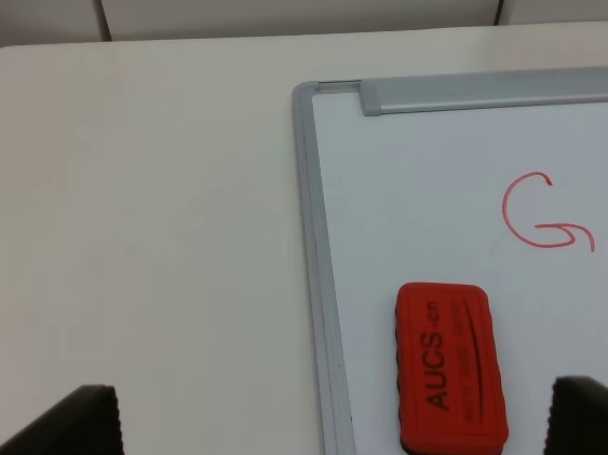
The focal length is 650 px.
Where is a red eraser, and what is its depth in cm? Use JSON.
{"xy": [449, 369], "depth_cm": 37.4}
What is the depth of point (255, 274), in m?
0.454
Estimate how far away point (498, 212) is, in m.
0.491
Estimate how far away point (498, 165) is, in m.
0.525
